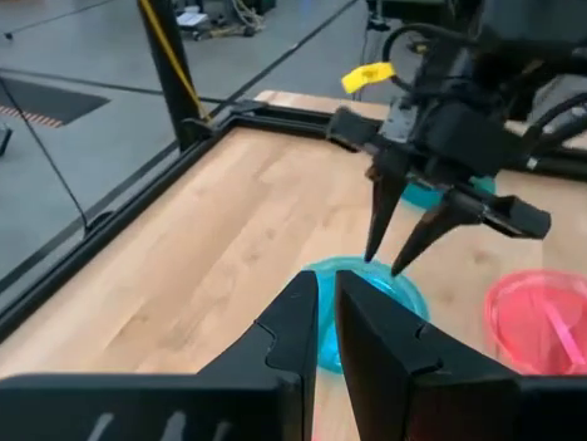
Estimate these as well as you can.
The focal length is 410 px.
Which is nearest the camera out of point (x=225, y=21) and point (x=44, y=197)?
1: point (x=225, y=21)
2: point (x=44, y=197)
2
What distance separates point (x=225, y=21) from point (x=213, y=290)?
1: 4.70 m
2: 7.48 m
1
Give me the depth of point (x=153, y=148).
1: 5.74 m
2: 2.50 m
3: 1.65 m
4: 3.79 m
2
Work out how far point (x=60, y=243) is from the camera's viewpoint.
1: 0.57 m
2: 0.85 m
3: 1.85 m
4: 1.25 m
3
Which of point (x=350, y=132) or point (x=331, y=180) is the shorter distance from the camera?
1: point (x=331, y=180)
2: point (x=350, y=132)
2
Give the depth of point (x=213, y=290) relative to the camera.
1: 0.73 m
2: 0.48 m
2
From point (x=331, y=180), how far is point (x=60, y=243)?
1: 1.67 m
2: 0.75 m
3: 1.12 m
4: 0.50 m
1
